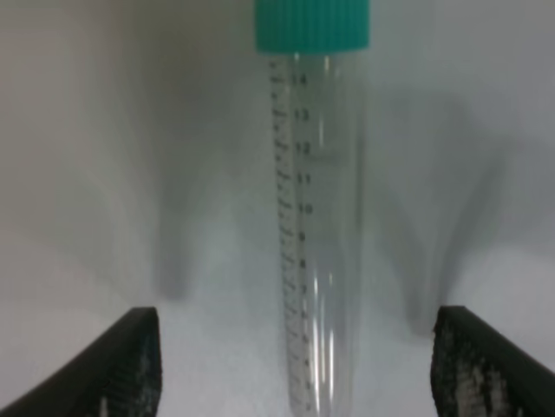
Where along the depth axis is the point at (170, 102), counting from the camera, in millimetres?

I'd say 119 mm.

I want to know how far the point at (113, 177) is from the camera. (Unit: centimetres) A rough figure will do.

I'd estimate 13 cm.

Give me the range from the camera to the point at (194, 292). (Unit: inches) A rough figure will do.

I'd estimate 5 in.

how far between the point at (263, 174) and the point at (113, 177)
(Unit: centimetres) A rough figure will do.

4 cm

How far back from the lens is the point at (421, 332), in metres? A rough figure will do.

Roughly 0.13 m.

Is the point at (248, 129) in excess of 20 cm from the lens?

No.

